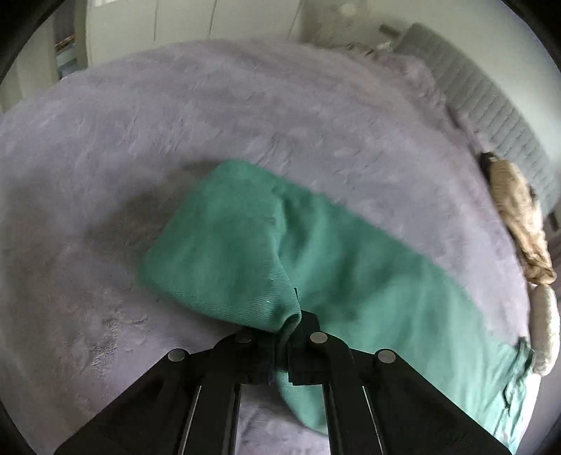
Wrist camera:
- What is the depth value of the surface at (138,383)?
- 4.8cm from the camera.
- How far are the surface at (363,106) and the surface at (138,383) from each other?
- The distance is about 41.5cm.
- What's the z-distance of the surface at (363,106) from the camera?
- Maybe 30.4cm.
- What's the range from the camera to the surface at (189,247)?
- The depth is 9.5cm.
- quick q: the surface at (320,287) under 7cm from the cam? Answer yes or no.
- no
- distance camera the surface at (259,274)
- 9.1cm, roughly.
